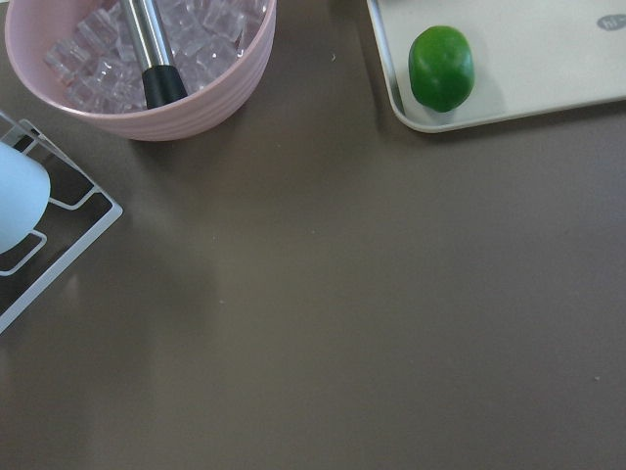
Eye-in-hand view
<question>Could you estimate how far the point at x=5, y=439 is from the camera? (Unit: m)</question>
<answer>0.333</answer>
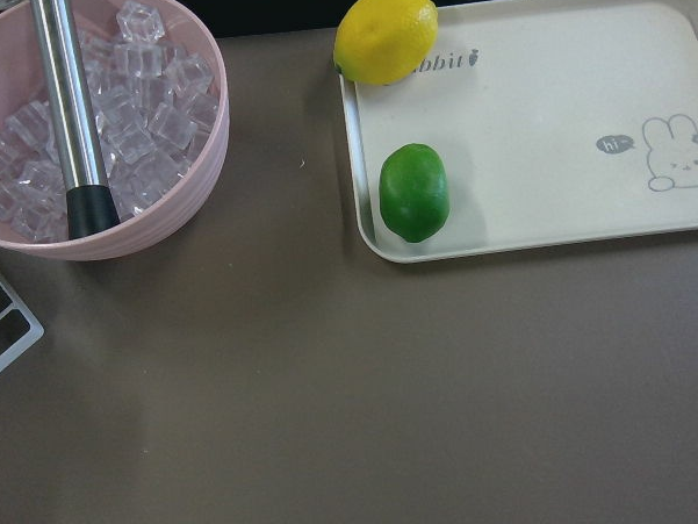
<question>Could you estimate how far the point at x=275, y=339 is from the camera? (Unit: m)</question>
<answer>0.375</answer>
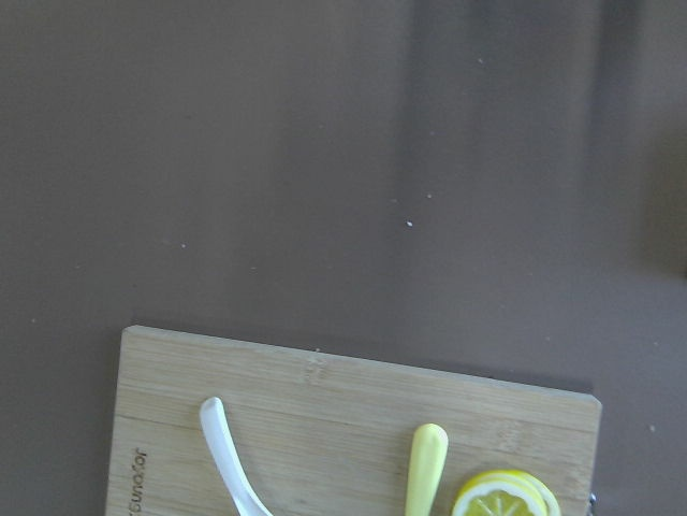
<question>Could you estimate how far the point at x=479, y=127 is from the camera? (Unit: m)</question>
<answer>0.336</answer>
